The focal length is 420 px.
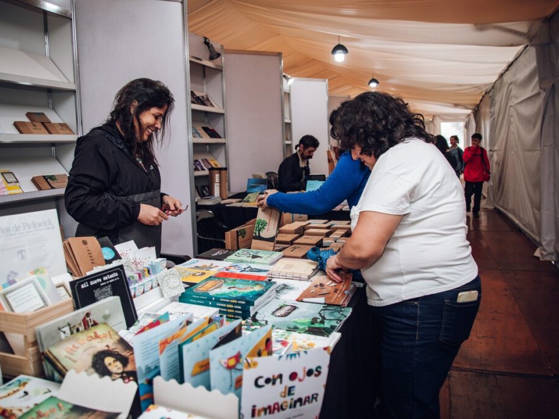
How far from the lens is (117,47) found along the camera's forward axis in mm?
3164

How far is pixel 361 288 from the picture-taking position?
180 centimetres

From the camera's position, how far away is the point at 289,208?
2166 millimetres

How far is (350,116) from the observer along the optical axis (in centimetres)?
157

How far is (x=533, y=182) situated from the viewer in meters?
5.81

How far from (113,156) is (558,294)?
13.4 ft

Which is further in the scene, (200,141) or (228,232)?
(200,141)

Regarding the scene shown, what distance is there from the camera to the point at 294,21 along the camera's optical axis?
533cm

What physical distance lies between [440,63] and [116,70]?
5377 millimetres

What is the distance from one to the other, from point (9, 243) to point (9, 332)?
249 mm

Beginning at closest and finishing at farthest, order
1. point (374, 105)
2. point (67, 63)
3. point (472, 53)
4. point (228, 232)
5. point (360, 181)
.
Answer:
point (374, 105) → point (360, 181) → point (228, 232) → point (67, 63) → point (472, 53)

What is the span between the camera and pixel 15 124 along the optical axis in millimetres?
2782

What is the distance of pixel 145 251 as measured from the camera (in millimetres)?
1678

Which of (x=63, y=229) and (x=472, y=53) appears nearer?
(x=63, y=229)

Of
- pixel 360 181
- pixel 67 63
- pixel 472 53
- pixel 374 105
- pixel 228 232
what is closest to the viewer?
pixel 374 105

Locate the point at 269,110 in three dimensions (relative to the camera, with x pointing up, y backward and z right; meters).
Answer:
(1.41, -5.94, -0.14)

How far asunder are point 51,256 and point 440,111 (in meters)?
17.6

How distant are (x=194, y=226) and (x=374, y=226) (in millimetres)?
2370

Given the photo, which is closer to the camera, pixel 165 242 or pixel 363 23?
pixel 165 242

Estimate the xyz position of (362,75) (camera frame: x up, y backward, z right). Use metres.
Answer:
(3.24, -10.09, 1.99)

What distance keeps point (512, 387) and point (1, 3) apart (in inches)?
166

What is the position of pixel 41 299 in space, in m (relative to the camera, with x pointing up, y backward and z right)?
(-0.25, -1.12, -0.65)

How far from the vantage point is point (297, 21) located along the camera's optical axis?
17.4 feet
